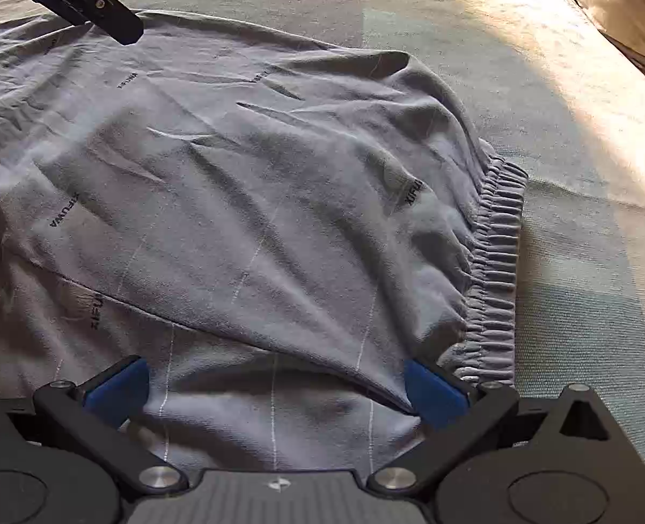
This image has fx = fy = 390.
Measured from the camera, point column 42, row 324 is 136 millimeters away.
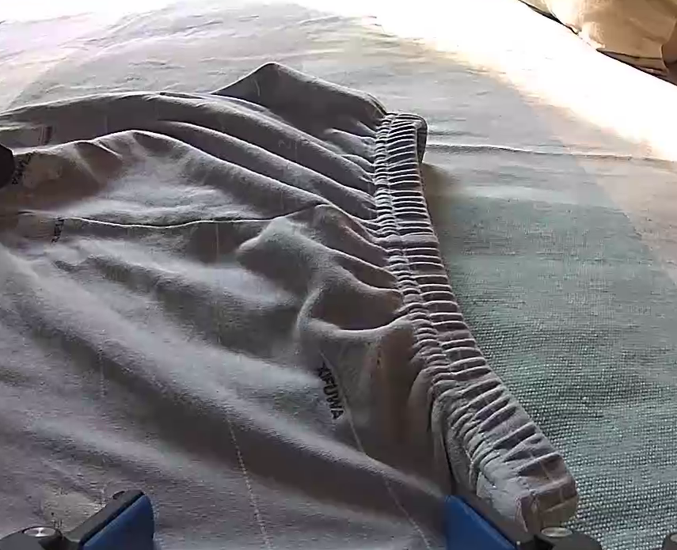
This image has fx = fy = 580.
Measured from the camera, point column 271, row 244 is 228 millimeters away.
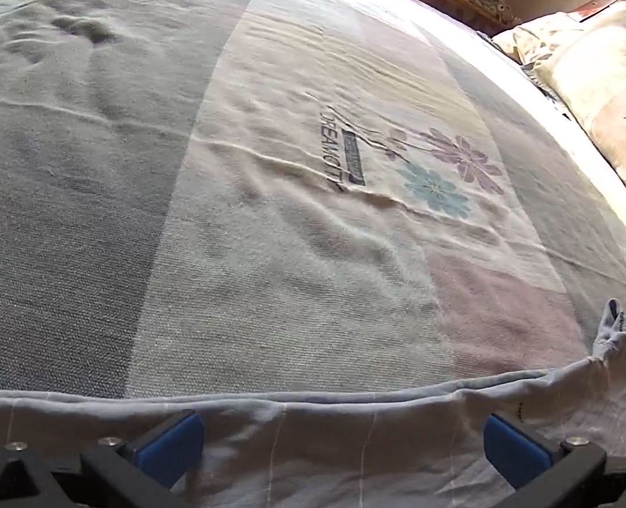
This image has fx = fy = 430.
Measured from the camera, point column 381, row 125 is 405 millimeters away.
